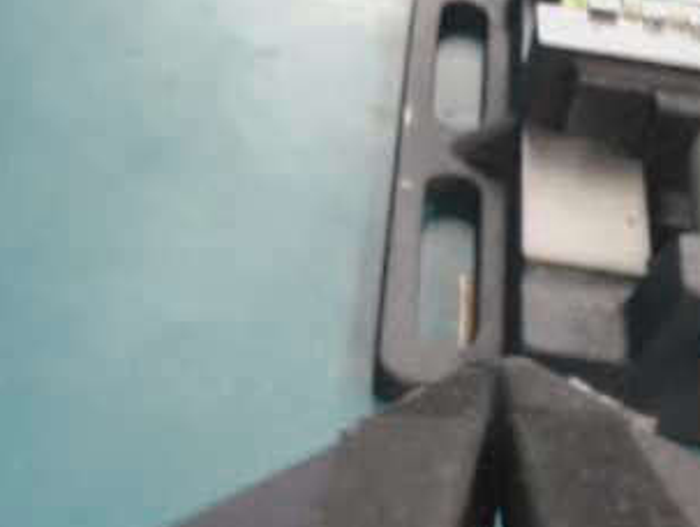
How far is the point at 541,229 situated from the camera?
38.4 centimetres

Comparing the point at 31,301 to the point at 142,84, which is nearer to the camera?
the point at 31,301

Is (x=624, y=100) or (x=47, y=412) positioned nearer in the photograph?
(x=47, y=412)

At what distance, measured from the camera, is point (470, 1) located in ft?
1.650

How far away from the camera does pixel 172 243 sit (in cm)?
40.4

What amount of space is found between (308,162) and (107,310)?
8.6 cm

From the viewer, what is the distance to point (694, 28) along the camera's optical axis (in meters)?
0.415

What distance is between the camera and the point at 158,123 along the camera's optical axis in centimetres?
44.3

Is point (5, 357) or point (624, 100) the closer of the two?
point (5, 357)

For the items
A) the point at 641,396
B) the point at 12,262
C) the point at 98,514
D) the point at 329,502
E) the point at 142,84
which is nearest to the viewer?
the point at 329,502

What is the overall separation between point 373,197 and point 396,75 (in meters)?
0.064

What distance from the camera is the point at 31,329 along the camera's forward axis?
1.228 feet

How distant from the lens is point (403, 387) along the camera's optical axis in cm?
36.6

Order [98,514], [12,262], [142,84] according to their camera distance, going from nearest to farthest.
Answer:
[98,514], [12,262], [142,84]

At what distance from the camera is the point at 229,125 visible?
44.7cm

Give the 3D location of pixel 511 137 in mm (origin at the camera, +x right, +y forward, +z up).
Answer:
(47, 425, 36)

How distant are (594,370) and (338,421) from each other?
6.5 centimetres

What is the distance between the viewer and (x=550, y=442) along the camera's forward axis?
11.9cm

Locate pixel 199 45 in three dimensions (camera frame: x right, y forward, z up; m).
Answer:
(-0.047, 0.476, 0.069)

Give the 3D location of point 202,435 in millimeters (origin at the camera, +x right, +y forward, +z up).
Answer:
(-36, 355, -41)

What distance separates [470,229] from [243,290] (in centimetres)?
7.3

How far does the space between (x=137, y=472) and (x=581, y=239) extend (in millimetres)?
129

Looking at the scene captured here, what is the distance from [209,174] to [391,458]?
0.319m
